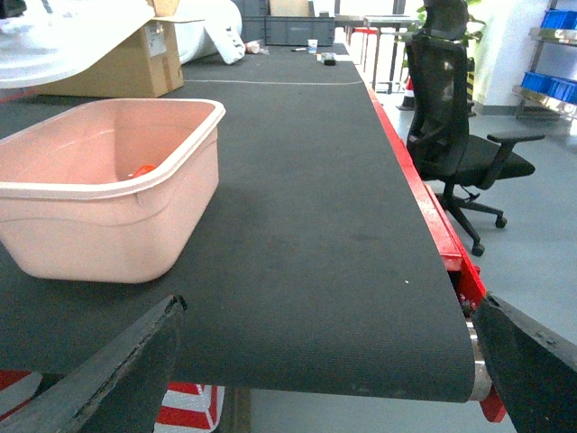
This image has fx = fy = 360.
Estimate the extra distance from the camera to the black chair seen at (461, 134) compared with the surface at (172, 47).
Answer:
Around 0.30 m, I think.
What's the camera depth reading for the surface at (173, 40)?
Answer:
Depth: 1.35 m.
Is the surface at (100, 360) nearer to the camera than the surface at (424, 134), or the other way round?
Answer:
The surface at (100, 360).
Which is the closer of the two, the surface at (459, 241) or the surface at (384, 302)?
Answer:
Going with the surface at (384, 302).
What's the depth of the surface at (314, 94) in this frame?
Answer:
About 1.35 m.
